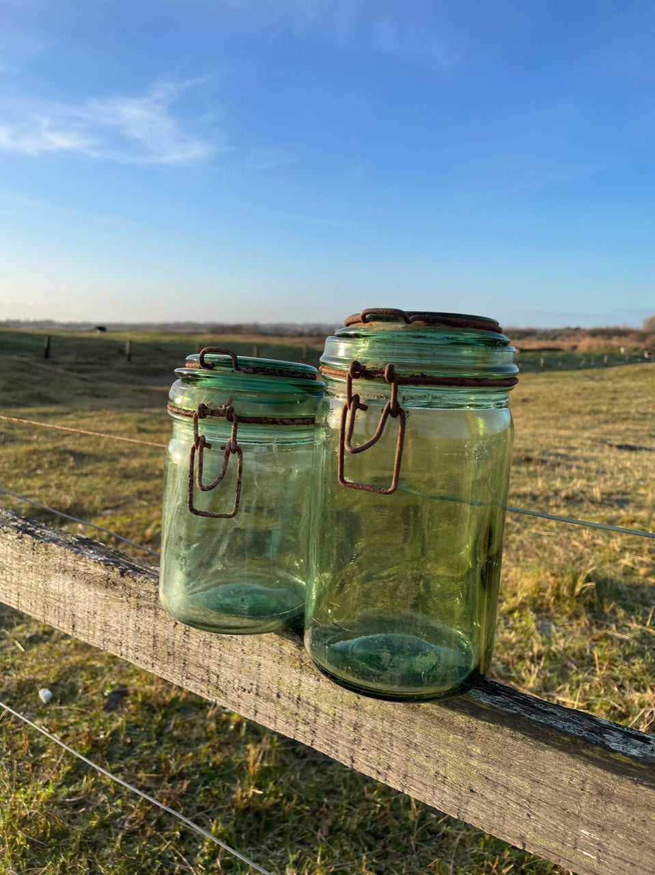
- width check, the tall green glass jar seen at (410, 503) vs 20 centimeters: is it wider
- no
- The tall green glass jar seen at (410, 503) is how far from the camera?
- 44.1 centimeters
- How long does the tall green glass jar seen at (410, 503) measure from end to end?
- 20.4 centimeters
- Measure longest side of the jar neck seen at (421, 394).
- 9.4 centimeters
